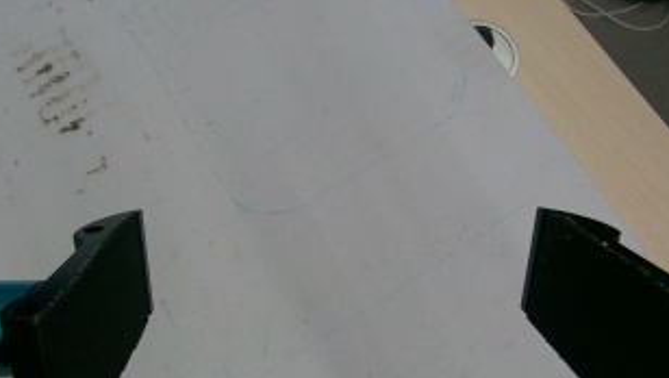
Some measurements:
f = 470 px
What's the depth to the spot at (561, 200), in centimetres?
31.0 centimetres
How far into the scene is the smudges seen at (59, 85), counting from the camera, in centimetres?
28.7 centimetres
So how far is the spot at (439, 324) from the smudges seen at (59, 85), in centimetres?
27.7 centimetres
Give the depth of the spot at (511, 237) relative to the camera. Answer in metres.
0.298 metres
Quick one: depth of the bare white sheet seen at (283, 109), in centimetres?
30.3 centimetres
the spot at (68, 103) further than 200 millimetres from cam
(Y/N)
Y
